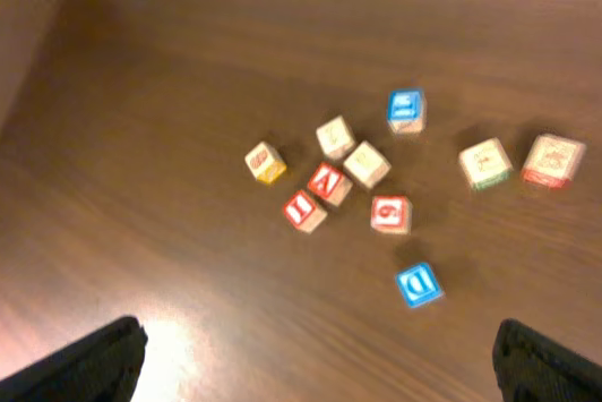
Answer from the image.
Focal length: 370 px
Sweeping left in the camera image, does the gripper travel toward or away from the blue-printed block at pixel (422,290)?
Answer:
Away from
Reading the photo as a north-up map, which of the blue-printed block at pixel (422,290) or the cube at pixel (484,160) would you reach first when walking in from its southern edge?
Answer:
The blue-printed block
